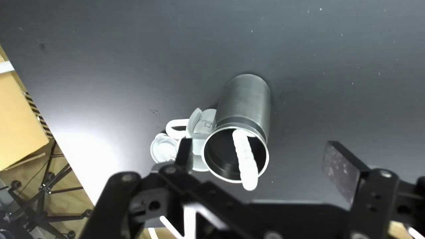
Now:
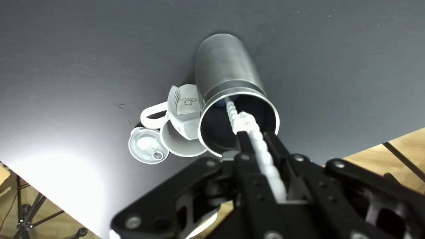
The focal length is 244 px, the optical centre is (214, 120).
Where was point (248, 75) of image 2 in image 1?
[257, 117]
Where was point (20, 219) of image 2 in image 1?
[42, 184]
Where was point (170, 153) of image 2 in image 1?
hidden
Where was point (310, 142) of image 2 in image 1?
[313, 193]
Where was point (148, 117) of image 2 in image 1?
[172, 127]
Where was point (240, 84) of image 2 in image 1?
[247, 122]
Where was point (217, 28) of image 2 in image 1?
[250, 69]
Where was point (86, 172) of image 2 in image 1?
[110, 158]
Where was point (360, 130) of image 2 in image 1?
hidden
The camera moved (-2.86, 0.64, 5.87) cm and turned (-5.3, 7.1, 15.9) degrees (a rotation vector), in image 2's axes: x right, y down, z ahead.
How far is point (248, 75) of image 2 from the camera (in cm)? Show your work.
Match in image 1: (257, 117)
Lens distortion: small
Corrected for the turn = (257, 117) rotated by (5.3, -7.1, -15.9) degrees = (221, 87)
Disparity in x = 221 - 248 = -27 px
Pixels from centre = 221 - 214 = 7 px
Depth = (focal length × move right - pixels from centre × move ahead) / disparity = (244 × (-2.86) - 7 × 5.87) / (-27) = (-697.84 - 41.09) / (-27) = -738.93 / (-27) = 27.4 cm
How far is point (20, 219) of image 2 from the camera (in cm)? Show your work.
Match in image 1: (42, 184)
Lens distortion: small
Corrected for the turn = (42, 184) rotated by (5.3, -7.1, -15.9) degrees = (23, 217)
Disparity in x = 23 - 20 = 3 px, too small to triangulate
Depth by eye ≈ 123.1 cm
